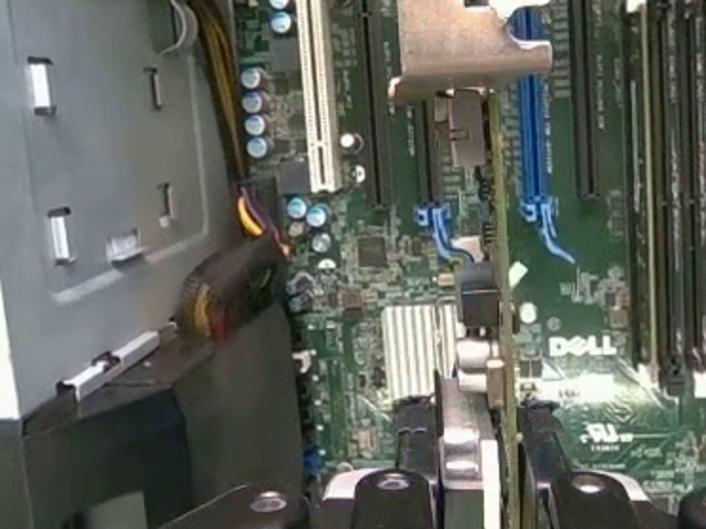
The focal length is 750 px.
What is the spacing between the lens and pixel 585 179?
27.7 cm

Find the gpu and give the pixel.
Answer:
(477, 308)

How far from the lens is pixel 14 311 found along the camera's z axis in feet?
0.594

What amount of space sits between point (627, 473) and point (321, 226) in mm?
160

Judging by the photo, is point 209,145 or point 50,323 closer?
point 50,323

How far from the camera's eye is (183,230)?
270 mm

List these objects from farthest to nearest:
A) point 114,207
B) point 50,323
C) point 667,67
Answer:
point 667,67 → point 114,207 → point 50,323

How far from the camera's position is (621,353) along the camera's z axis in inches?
11.50

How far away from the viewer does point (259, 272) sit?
0.255m

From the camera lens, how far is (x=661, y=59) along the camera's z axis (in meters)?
0.263

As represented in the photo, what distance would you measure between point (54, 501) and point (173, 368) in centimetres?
4.7

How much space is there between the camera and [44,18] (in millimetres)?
193

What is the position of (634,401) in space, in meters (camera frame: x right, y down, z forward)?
(0.113, 0.055, 0.295)

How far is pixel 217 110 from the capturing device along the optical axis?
0.294 meters

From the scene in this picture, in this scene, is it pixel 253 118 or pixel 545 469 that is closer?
pixel 545 469

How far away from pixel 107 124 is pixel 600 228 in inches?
7.11

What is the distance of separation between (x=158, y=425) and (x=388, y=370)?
4.83 inches

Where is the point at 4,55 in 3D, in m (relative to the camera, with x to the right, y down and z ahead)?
(-0.081, -0.049, 0.179)
